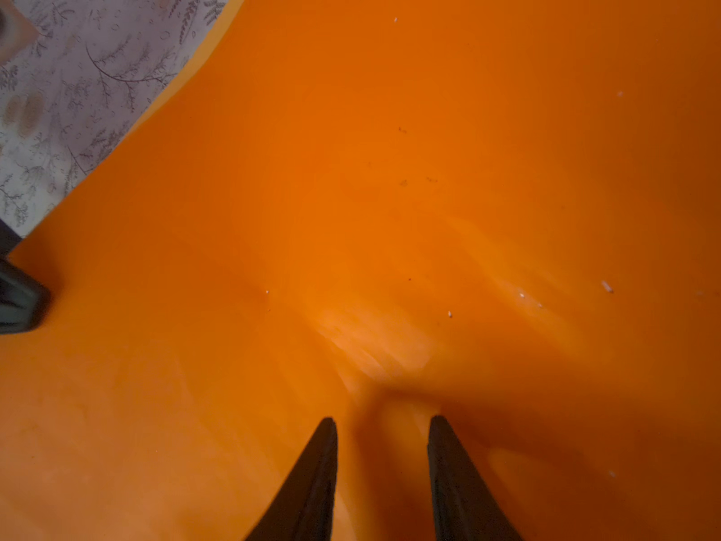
How far away from the viewer does point (x=640, y=291) sit?
About 7.8 centimetres.
How far away from the viewer does the paper located at (x=423, y=187) sit?
About 10.5 centimetres.
How far away from the viewer does point (x=443, y=288) sit?
About 9.9 centimetres.
How far away from the viewer does point (x=484, y=383) sit?
About 9.1 centimetres.
How far away from the viewer does point (x=430, y=166) sit?
About 10.5 centimetres.
How far away from the viewer does point (x=323, y=172) sit?
About 12.3 centimetres.
Estimate the true distance between point (x=323, y=172) and the paper located at (x=423, y=187).
About 4.2 centimetres.
